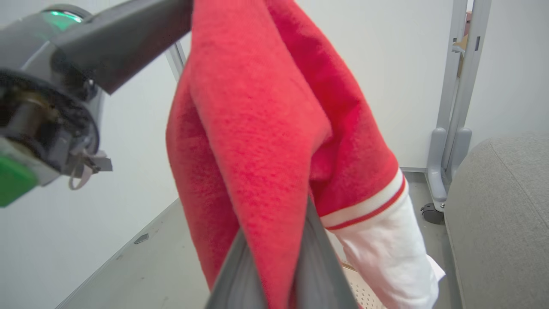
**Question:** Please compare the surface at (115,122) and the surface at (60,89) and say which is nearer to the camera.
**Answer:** The surface at (60,89) is the nearer one.

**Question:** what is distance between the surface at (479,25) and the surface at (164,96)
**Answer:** approx 101.7 centimeters

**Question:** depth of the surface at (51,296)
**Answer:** Close to 55.9 centimeters.

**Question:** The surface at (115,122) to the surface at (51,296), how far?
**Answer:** Estimated: 53.6 centimeters.

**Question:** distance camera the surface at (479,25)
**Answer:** Depth: 51.5 centimeters.

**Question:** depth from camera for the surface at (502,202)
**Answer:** Roughly 30.5 centimeters.

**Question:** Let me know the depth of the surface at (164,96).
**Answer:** Somewhere near 81.8 centimeters.

